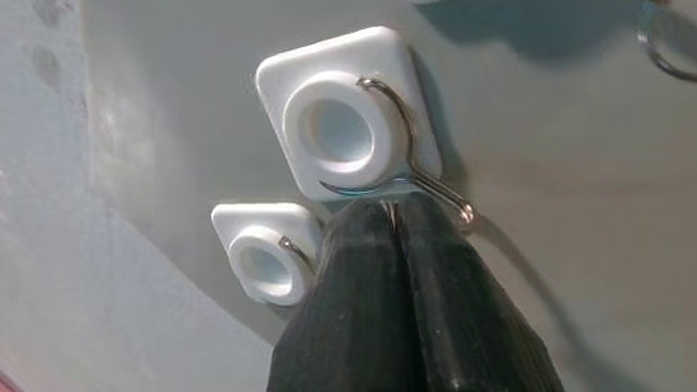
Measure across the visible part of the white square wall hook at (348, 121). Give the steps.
Real size ≈ 3.7 cm
Endpoints: (325, 40), (366, 185)
Apparent size = √((366 - 325)² + (185 - 40)²) = 151 px
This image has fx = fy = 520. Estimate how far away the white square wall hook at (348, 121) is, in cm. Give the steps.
Depth = focal length × real size / apparent size = 520 × 3.7 / 151 = 12.7 cm
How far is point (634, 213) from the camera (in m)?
0.10
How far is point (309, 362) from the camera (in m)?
0.06
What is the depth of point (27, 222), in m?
0.31
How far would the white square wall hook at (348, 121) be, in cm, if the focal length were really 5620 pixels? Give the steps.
Depth = focal length × real size / apparent size = 5620 × 3.7 / 151 = 137.7 cm
